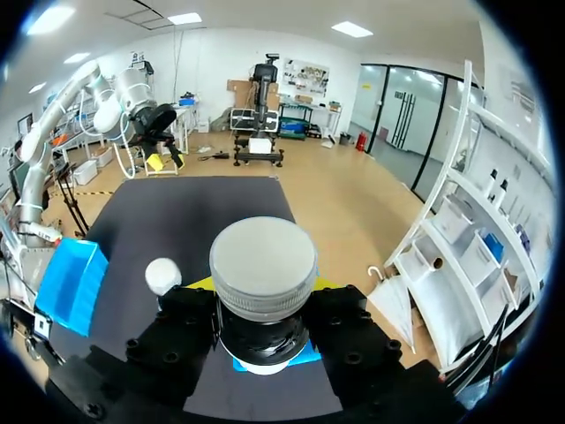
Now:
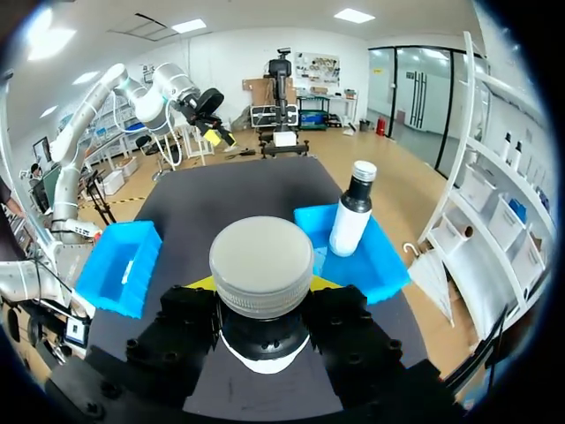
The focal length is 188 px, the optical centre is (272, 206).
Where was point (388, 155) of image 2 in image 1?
[365, 171]
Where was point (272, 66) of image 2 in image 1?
[257, 70]
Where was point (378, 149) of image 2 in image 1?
[355, 164]
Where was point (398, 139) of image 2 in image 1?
[377, 156]
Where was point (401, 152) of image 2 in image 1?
[378, 169]
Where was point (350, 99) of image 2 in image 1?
[334, 111]
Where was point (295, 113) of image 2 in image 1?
[275, 120]
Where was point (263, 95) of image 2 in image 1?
[245, 99]
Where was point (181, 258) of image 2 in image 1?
[123, 282]
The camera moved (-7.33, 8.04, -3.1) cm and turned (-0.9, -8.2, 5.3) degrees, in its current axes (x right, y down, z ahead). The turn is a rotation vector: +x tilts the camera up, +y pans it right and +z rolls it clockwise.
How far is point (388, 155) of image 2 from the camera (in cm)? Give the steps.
Match in image 1: (365, 171)
Lens distortion: too large to triangulate
Depth: about 269.5 cm
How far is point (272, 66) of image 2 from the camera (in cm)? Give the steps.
Match in image 1: (257, 70)
Lens distortion: too large to triangulate
Depth: about 195.3 cm
